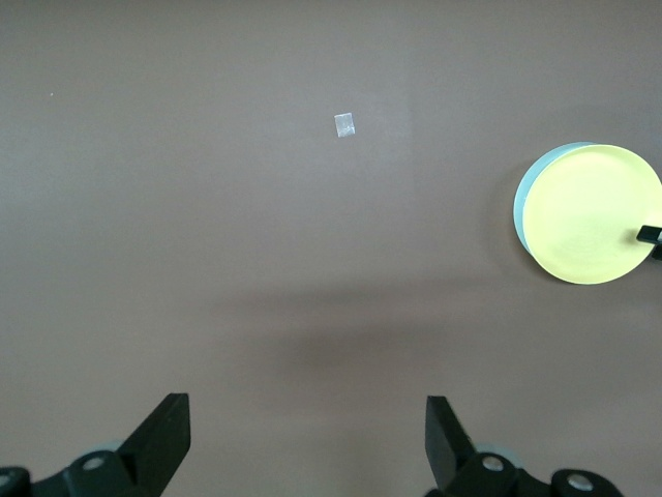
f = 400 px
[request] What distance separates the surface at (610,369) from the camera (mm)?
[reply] Estimated at 590 millimetres.
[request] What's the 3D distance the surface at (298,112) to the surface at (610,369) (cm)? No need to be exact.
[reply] 59 centimetres
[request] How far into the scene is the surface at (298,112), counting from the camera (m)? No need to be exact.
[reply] 0.55 metres.
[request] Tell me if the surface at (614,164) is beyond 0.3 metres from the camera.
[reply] Yep
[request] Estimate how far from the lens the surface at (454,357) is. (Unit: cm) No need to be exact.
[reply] About 60 centimetres from the camera.
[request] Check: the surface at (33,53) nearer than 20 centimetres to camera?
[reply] Nope
